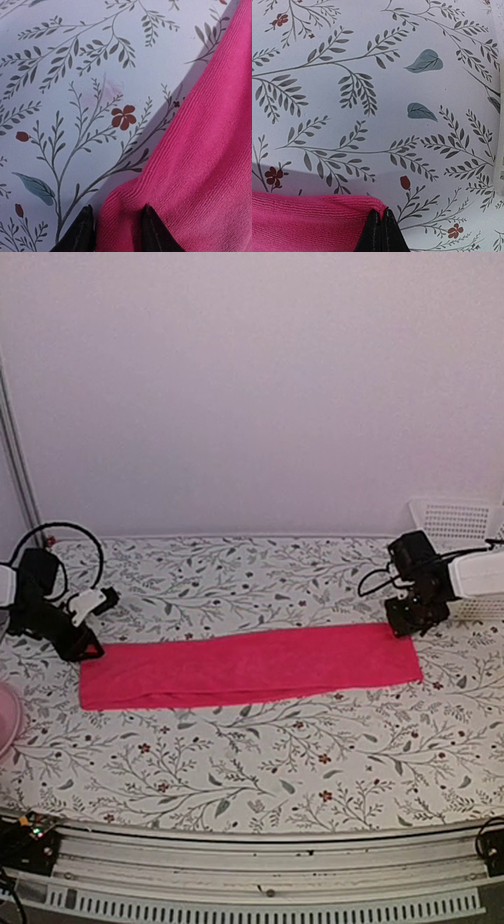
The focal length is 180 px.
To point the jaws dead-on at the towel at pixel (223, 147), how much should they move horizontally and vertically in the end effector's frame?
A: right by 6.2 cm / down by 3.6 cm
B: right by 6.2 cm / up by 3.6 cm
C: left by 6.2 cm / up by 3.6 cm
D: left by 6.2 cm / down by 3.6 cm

B

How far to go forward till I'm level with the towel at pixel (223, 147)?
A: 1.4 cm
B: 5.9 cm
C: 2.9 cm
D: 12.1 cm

A

